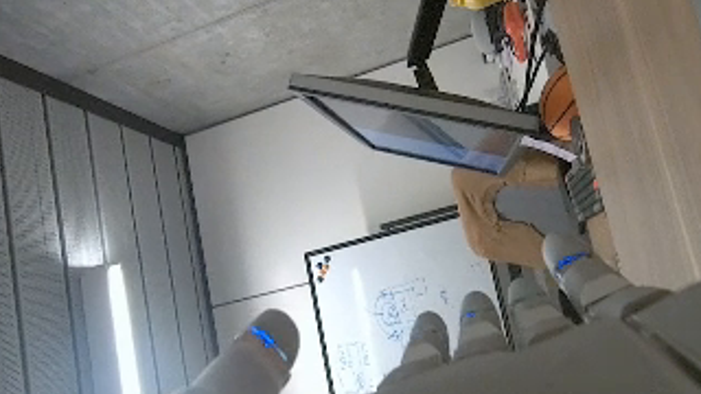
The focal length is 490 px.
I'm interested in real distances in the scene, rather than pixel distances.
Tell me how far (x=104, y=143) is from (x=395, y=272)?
1.353m

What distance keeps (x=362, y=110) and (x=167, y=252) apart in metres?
1.821

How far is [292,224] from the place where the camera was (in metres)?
2.470

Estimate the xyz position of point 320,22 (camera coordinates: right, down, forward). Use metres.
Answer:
(-0.117, -0.636, 1.997)

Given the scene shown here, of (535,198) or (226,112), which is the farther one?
(226,112)

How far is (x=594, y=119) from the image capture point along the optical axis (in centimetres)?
45.0

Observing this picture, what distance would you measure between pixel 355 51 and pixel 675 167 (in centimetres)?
208.5

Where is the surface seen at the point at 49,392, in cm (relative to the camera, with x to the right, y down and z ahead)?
(-98.5, 59.3, 156.2)

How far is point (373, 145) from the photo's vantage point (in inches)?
50.53

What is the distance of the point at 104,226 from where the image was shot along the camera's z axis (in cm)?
198.7

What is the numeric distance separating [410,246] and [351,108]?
133.9cm

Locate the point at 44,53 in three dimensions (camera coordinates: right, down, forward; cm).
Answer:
(-109.5, -46.8, 179.1)

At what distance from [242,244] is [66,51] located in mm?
1114

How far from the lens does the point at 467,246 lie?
198.8 cm

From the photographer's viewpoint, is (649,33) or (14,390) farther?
(14,390)

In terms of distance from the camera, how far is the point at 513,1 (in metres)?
1.501

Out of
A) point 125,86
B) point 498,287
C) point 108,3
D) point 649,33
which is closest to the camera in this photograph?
point 649,33

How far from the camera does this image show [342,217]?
2.399 m

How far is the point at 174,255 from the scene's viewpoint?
2.362 meters

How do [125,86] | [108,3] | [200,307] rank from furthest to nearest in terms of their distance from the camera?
1. [200,307]
2. [125,86]
3. [108,3]

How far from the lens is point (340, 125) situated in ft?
3.313

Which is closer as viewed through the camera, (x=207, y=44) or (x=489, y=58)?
(x=207, y=44)

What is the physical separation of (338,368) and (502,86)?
137.1 centimetres
